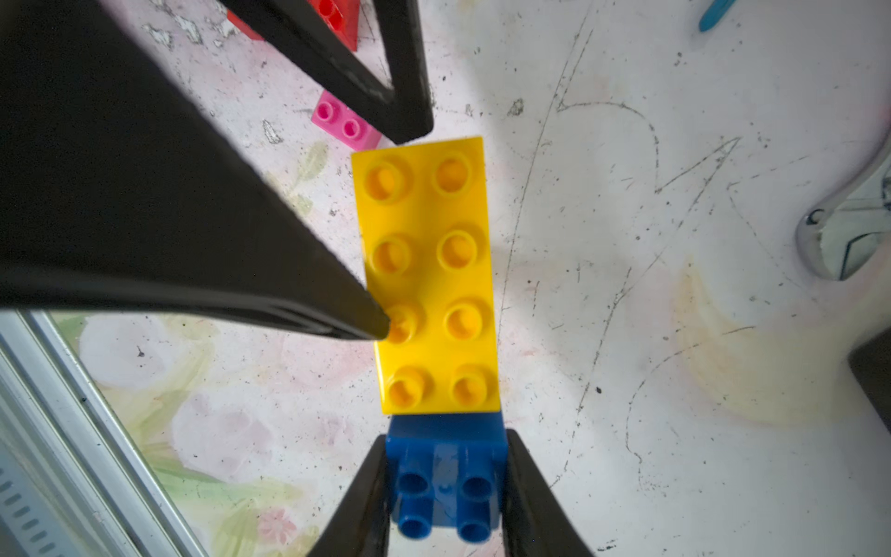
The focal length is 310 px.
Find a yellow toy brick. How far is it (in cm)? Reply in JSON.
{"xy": [419, 184], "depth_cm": 7.4}
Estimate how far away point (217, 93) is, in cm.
18.8
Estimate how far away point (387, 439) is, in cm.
8.1
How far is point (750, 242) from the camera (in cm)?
18.0
